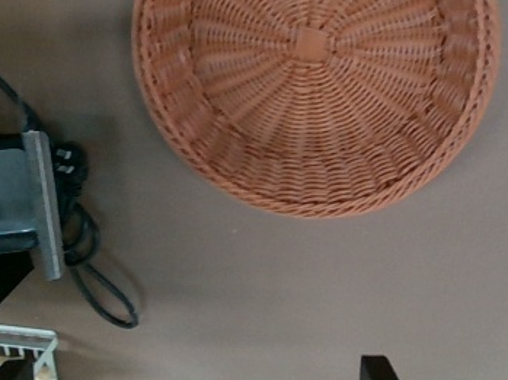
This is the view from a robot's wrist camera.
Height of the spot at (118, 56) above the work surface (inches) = 0.0
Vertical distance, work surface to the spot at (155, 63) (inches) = 1.9
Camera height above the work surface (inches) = 19.8
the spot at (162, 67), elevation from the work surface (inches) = 1.7
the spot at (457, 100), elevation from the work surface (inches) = 1.7
